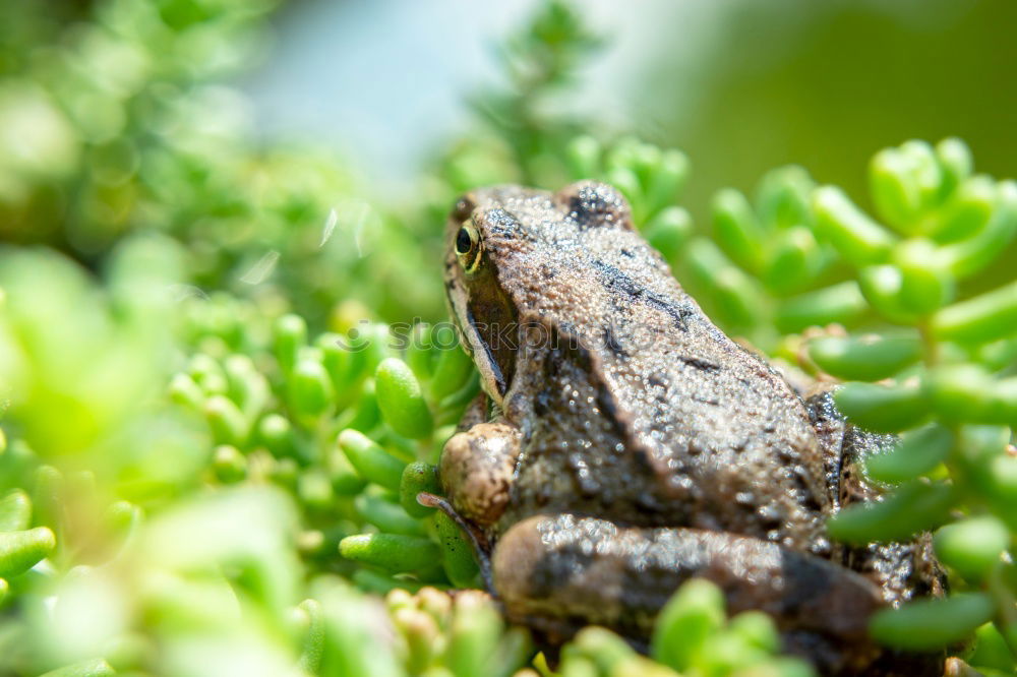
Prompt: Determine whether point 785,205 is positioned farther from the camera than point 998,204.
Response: yep

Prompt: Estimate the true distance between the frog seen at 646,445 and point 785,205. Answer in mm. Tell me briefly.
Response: roughly 33mm

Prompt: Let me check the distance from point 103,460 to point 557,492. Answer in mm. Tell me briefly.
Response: Looks like 37mm.

